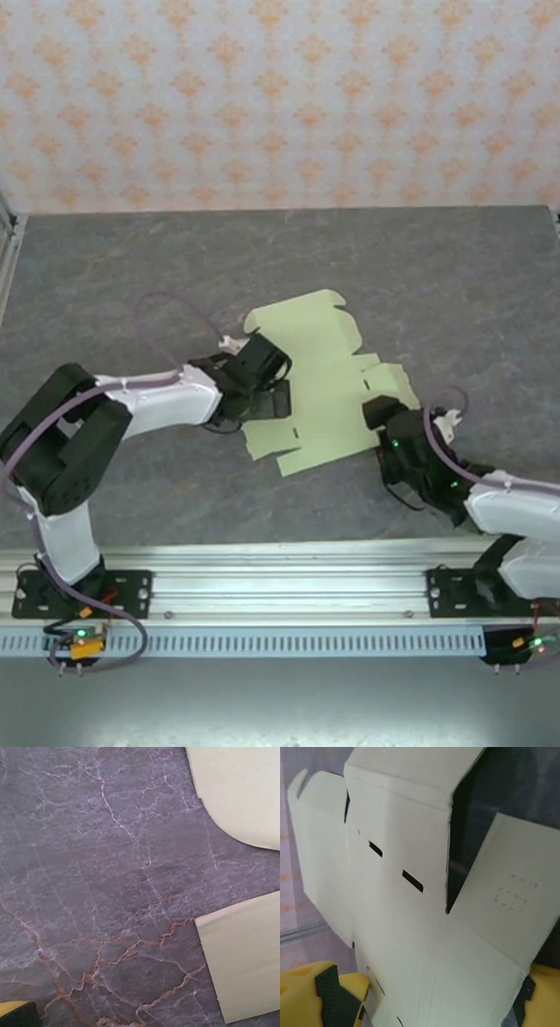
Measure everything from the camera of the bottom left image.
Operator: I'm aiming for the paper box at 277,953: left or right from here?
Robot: right
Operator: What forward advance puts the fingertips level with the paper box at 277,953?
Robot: 1.3 cm
